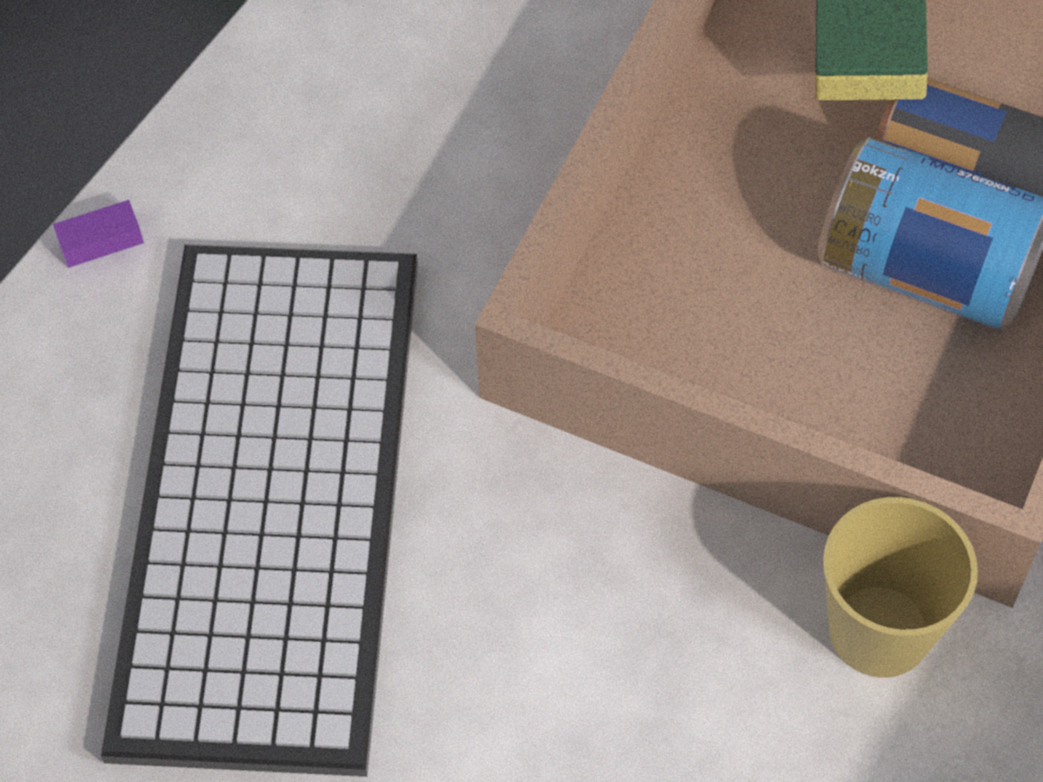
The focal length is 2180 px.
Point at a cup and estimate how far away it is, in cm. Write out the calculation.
Position in the image: (894, 583)
Edge pixels: (833, 646), (944, 513)
Apparent size = sqrt((944 - 833)**2 + (646 - 513)**2) = 173 px
Physical size ~ 8.8 cm
Distance from the camera = focal length * physical size / apparent size = 2180 * 8.8 / 173 = 110.9 cm
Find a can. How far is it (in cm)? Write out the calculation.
Position in the image: (933, 233)
Edge pixels: (910, 296), (957, 167)
Apparent size = sqrt((957 - 910)**2 + (296 - 167)**2) = 137 px
Physical size ~ 7.2 cm
Distance from the camera = focal length * physical size / apparent size = 2180 * 7.2 / 137 = 114.6 cm
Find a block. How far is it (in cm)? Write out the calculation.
Position in the image: (98, 233)
Edge pixels: (59, 246), (136, 221)
Apparent size = sqrt((136 - 59)**2 + (246 - 221)**2) = 81 px
Physical size ~ 4.4 cm
Distance from the camera = focal length * physical size / apparent size = 2180 * 4.4 / 81 = 118.4 cm
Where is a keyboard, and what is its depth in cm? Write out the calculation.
Position in the image: (267, 515)
Edge pixels: (142, 497), (392, 521)
Apparent size = sqrt((392 - 142)**2 + (521 - 497)**2) = 251 px
Physical size ~ 13.1 cm
Distance from the camera = focal length * physical size / apparent size = 2180 * 13.1 / 251 = 113.8 cm
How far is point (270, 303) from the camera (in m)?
1.19
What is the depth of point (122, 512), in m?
1.15
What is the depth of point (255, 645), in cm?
108.8
